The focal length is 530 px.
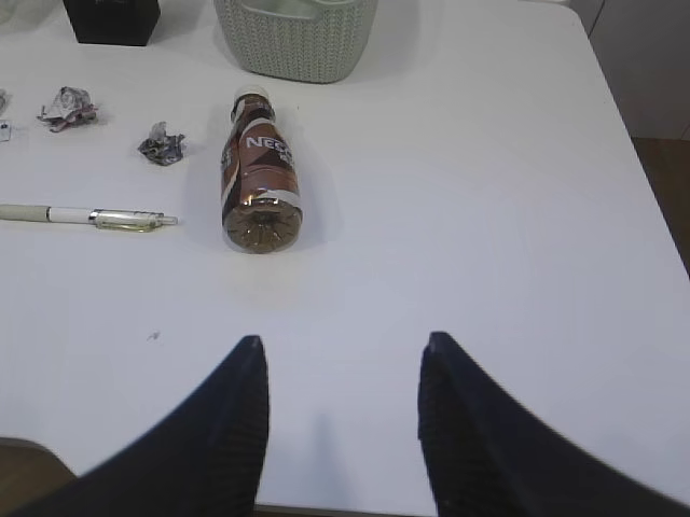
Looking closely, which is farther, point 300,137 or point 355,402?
point 300,137

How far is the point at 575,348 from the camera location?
14.52 inches

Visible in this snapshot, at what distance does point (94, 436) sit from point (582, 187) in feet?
1.380

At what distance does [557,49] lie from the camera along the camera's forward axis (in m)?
0.607

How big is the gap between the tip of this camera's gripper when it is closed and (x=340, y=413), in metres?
0.228

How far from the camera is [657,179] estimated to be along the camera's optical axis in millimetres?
1541

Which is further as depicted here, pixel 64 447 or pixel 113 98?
pixel 113 98

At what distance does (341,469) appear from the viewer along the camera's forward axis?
31.3 centimetres

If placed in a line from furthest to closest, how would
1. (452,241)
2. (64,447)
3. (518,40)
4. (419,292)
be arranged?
(518,40)
(452,241)
(419,292)
(64,447)

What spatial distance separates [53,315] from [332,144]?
26.4 cm

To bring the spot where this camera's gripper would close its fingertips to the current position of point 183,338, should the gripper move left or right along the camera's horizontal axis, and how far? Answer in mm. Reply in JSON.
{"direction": "left", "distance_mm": 109}

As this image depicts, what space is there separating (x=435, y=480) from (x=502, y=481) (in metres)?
0.043

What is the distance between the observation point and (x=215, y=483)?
0.241ft

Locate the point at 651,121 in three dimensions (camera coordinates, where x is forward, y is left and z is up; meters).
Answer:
(1.602, -0.915, 0.351)

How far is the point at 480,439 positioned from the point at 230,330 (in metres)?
0.306

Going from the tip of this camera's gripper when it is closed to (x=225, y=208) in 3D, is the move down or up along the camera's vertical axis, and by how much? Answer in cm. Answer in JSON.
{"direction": "up", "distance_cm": 4.6}

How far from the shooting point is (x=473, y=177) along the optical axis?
18.48 inches

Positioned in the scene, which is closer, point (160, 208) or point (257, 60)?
point (160, 208)

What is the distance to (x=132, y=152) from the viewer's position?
46.6 centimetres

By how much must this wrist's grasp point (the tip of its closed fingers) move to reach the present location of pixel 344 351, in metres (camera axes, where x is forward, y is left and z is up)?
(0.237, 0.001, -0.052)

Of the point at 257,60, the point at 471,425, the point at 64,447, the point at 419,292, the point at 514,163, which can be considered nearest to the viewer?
the point at 471,425

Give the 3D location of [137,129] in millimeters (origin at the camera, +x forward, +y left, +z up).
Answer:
(485, 191, 99)

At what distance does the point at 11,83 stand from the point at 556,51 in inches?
22.62

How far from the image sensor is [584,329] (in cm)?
37.9

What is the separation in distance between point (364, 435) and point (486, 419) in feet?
0.856

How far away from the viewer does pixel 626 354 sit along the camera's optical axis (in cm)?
36.8

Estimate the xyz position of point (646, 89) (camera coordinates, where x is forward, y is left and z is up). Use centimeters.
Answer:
(151.3, -84.9, 42.1)
